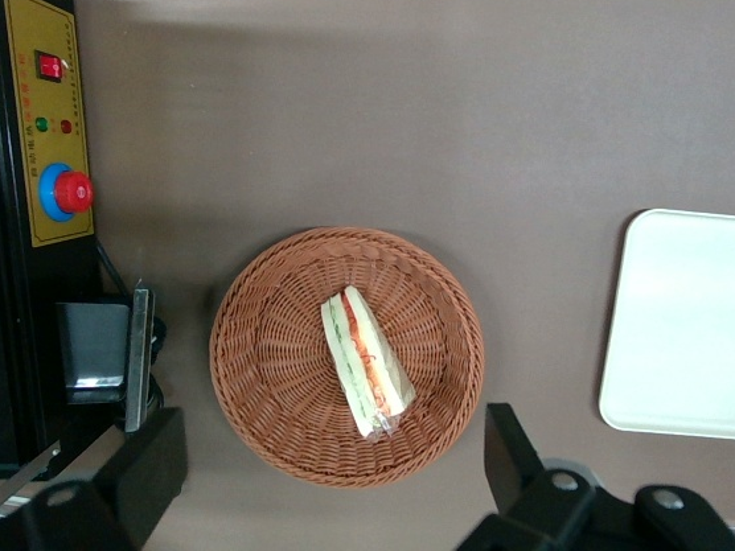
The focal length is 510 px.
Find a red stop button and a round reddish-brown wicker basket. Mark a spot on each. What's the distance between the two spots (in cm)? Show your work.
Red stop button: pixel (64, 192), depth ≈ 49.2 cm
Round reddish-brown wicker basket: pixel (267, 354), depth ≈ 58.9 cm
Offset in the image plane ≈ 24.7 cm
Depth offset = 58.9 − 49.2 = 9.7 cm
Straight-line distance = √(offset in the image plane² + depth offset²) = √(24.7² + 9.7²) = 26.5 cm
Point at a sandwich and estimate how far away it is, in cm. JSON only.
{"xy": [366, 360], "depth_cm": 50.0}
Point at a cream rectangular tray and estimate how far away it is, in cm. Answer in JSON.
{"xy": [717, 327], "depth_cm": 59.4}
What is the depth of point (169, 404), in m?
0.611
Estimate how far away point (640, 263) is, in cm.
58.2
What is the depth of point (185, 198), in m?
0.573
